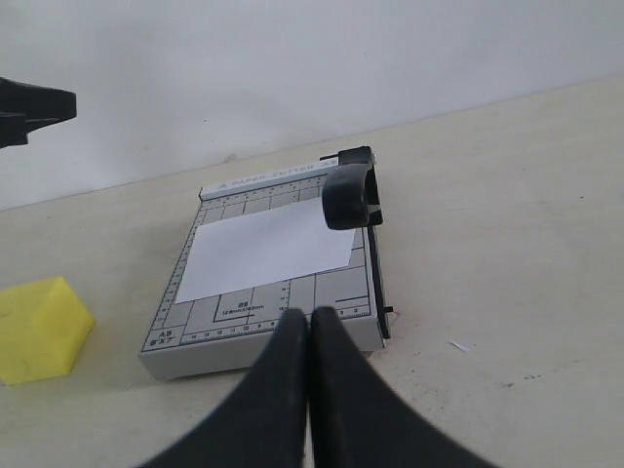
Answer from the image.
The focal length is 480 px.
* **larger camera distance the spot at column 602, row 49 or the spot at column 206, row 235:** spot at column 602, row 49
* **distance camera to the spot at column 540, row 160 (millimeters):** 487
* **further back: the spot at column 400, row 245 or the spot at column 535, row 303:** spot at column 400, row 245
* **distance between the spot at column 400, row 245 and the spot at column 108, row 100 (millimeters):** 432
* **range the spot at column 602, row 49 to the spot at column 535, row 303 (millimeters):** 377
